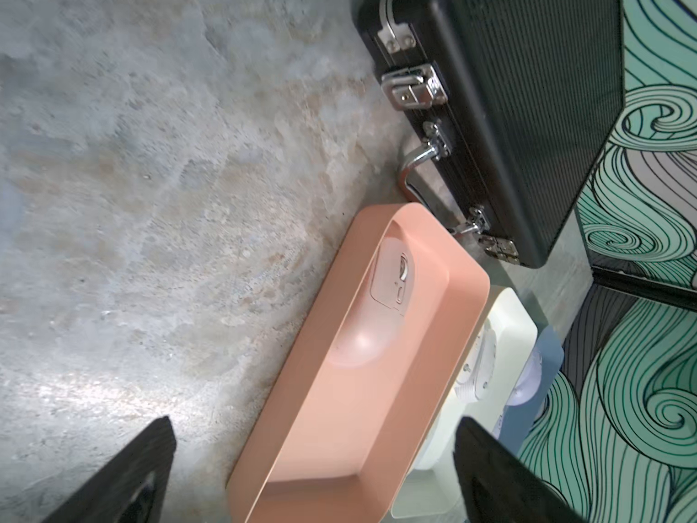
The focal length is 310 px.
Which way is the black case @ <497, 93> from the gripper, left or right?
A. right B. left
A
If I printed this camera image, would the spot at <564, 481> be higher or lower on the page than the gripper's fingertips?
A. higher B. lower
B
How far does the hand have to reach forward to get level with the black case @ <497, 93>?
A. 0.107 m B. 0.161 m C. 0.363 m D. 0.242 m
B
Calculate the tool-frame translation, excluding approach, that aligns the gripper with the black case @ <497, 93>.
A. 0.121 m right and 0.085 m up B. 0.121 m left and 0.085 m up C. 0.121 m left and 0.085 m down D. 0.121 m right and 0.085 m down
A
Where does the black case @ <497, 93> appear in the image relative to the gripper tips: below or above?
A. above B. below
A
